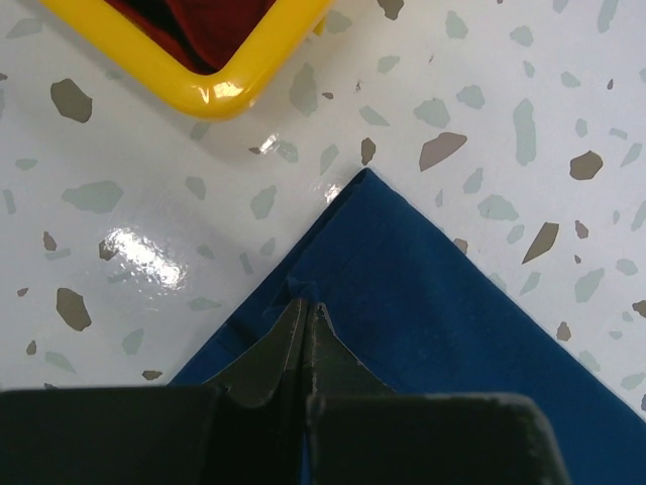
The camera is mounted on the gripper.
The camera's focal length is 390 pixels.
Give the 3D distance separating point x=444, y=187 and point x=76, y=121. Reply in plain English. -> In the real scene, point x=444, y=187 and point x=76, y=121 are separated by 17.0 centimeters, point to point.
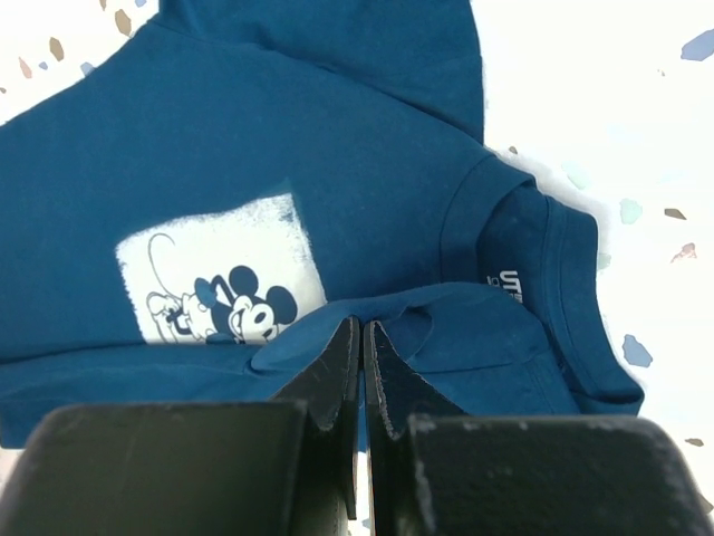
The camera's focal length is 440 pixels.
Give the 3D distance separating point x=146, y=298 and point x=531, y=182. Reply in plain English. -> In the real scene, point x=146, y=298 and point x=531, y=182 are separated by 31.0 centimeters, point to point.
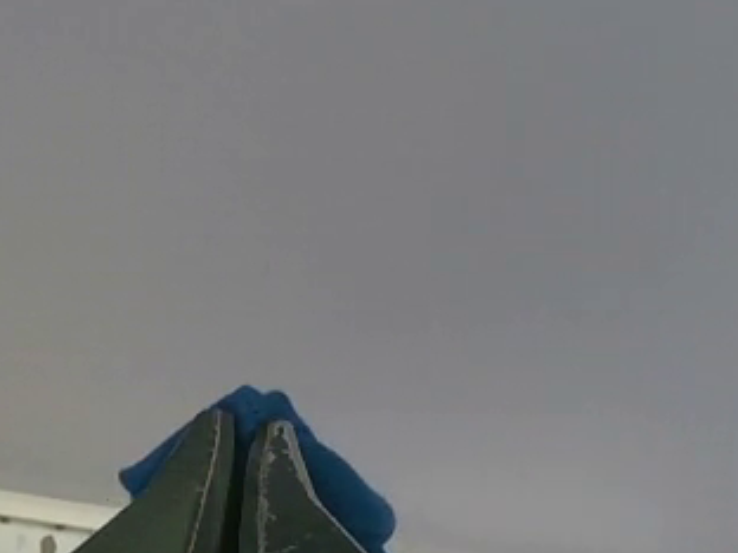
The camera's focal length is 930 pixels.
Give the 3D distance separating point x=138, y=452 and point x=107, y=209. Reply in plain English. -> In the real scene, point x=138, y=452 and point x=107, y=209 are separated by 24.7 centimeters, point to point.
